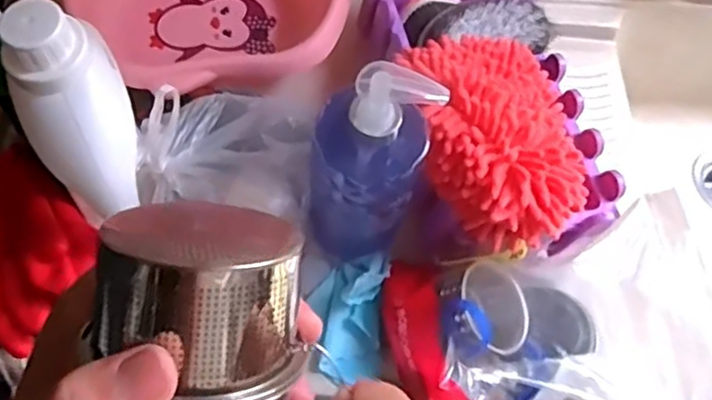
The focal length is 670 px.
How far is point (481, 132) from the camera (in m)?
0.502
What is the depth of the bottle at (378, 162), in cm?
52.3
